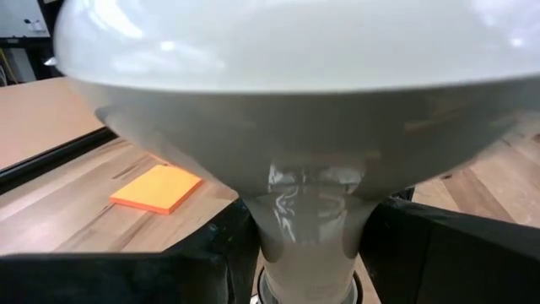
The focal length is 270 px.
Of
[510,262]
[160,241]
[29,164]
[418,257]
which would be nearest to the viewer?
[510,262]

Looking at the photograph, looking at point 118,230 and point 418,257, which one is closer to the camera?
point 418,257

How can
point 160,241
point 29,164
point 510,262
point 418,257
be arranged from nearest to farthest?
1. point 510,262
2. point 418,257
3. point 160,241
4. point 29,164

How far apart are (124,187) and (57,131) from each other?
0.294 metres

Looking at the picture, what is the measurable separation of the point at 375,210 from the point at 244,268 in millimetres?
42

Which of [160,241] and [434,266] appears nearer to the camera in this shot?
[434,266]

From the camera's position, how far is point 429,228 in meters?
0.061

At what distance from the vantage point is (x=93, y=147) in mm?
422

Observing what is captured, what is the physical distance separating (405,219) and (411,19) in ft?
0.159

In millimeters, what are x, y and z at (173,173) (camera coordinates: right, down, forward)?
(-120, 23, 329)

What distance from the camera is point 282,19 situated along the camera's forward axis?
4.4cm

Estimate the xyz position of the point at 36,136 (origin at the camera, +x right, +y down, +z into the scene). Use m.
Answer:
(-0.401, -0.031, 0.459)

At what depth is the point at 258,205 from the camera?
0.235 feet

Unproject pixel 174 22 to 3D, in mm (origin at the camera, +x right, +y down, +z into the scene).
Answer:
(-17, -23, 48)

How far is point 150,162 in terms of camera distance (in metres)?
0.360

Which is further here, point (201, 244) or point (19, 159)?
point (19, 159)

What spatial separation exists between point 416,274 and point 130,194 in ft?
0.948

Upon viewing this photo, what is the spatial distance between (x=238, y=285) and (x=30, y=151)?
479 mm

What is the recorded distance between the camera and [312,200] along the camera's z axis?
2.54 inches

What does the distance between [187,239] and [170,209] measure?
0.721 feet

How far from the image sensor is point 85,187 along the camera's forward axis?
0.314 metres

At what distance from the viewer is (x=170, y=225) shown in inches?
9.92

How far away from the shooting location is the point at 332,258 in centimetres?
8.2
